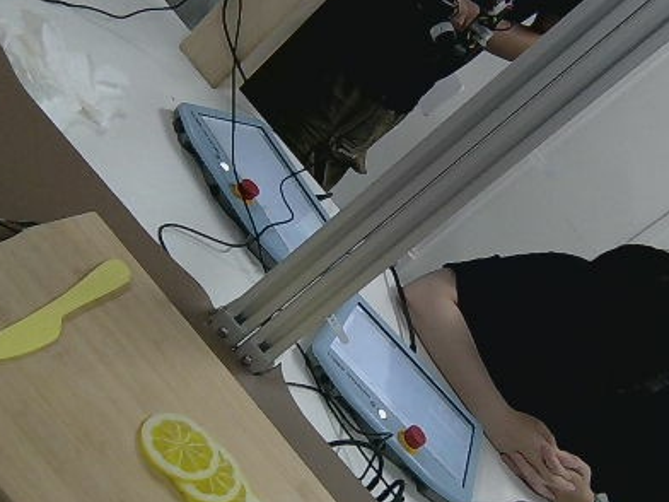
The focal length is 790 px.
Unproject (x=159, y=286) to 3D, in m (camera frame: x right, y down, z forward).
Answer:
(-0.147, 0.030, 0.685)

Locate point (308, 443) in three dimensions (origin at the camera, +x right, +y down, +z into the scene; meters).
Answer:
(-0.023, 0.170, 0.698)

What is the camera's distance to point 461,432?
1129mm

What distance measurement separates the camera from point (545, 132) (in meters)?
0.584

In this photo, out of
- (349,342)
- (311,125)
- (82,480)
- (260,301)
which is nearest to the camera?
(82,480)

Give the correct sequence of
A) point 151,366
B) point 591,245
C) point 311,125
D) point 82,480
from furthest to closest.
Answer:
point 591,245 → point 311,125 → point 151,366 → point 82,480

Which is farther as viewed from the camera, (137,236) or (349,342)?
(349,342)

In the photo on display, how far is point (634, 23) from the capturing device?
0.549 m

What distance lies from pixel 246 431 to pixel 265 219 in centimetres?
50.7

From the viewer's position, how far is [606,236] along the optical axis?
96.67 inches

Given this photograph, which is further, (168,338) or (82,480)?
(168,338)

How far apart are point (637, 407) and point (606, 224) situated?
125.4 centimetres

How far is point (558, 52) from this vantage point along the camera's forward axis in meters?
0.569

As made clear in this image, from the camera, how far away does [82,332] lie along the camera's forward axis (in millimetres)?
571

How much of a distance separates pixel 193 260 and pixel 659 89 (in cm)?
183.1

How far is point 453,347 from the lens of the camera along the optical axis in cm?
126.1

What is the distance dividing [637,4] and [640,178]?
1.979 metres

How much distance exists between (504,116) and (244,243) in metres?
0.542

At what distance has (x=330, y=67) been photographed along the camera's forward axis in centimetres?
160.2

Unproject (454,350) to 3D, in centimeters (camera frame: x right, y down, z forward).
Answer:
(19.4, 16.1, 125.9)

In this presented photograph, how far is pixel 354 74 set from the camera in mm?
1601

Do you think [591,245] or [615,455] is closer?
[615,455]

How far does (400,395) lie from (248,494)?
524 millimetres
